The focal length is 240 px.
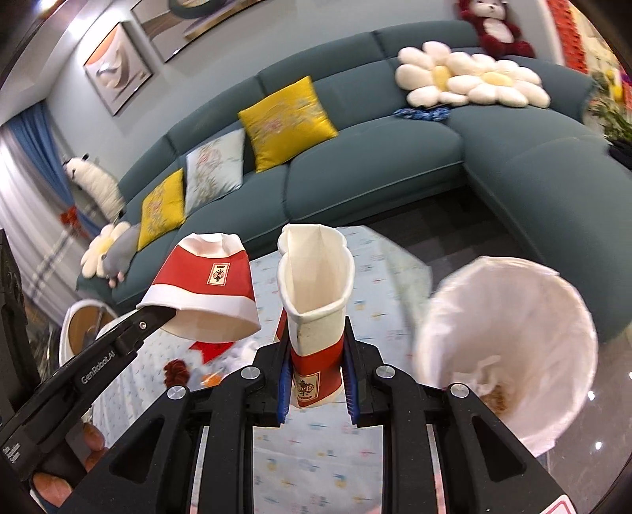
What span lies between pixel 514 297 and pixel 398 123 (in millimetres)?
834

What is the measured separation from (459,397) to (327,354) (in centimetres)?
5.1

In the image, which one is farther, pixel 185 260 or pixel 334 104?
pixel 334 104

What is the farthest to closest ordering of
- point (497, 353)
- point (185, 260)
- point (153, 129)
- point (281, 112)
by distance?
point (153, 129), point (281, 112), point (497, 353), point (185, 260)

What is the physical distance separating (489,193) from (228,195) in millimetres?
1055

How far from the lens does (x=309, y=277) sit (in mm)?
93

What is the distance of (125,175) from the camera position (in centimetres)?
137.4

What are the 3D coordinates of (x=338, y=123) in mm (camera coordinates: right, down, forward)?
(104, -706, 1067)

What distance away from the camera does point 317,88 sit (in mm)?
1036

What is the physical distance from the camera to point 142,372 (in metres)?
0.464

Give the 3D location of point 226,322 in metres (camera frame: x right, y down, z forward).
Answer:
(-0.061, 0.037, 0.153)

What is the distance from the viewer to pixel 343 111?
1.049m

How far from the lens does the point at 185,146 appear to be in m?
1.267

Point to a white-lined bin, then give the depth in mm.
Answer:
[509,339], 319 mm

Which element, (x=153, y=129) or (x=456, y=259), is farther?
(x=153, y=129)

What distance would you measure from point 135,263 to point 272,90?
1269 millimetres

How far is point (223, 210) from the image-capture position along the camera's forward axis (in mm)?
1000

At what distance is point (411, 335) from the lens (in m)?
0.298
